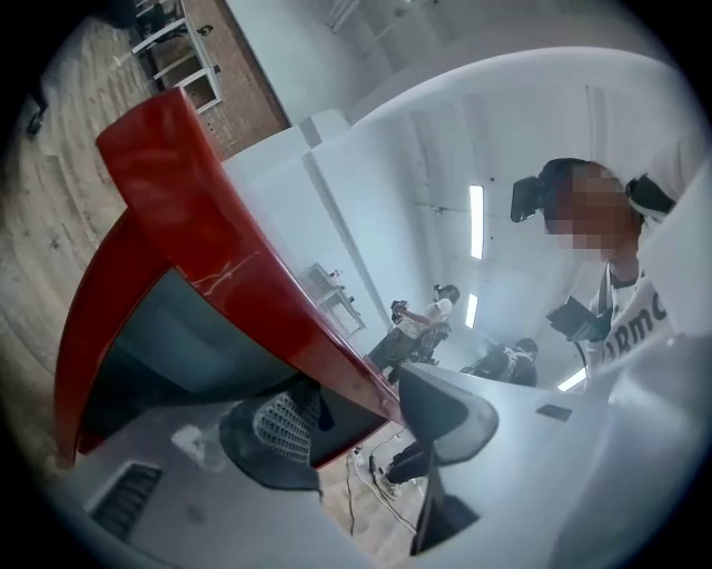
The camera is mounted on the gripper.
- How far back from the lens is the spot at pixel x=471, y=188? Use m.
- 1.833 m
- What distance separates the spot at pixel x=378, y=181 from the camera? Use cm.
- 264.1 cm
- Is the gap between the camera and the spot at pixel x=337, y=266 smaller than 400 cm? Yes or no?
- yes
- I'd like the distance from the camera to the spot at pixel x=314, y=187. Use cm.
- 232.3 cm
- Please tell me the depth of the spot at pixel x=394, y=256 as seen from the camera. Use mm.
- 3471 mm
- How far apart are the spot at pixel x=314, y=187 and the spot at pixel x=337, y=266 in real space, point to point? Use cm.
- 139.7 cm
